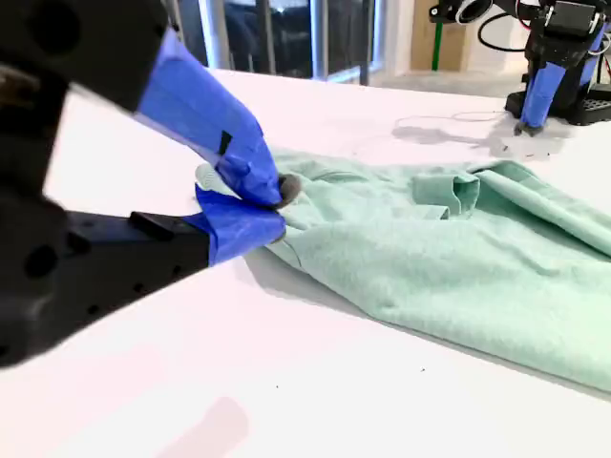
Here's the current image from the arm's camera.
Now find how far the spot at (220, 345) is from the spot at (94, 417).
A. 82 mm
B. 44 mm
B
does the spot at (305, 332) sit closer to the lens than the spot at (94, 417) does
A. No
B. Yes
A
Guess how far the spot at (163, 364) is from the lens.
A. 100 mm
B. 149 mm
B
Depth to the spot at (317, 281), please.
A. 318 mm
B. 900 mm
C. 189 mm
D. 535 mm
C
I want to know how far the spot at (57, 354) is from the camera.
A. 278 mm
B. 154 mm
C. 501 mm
B
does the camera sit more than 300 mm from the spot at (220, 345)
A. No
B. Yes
A
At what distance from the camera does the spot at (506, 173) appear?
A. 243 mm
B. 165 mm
A
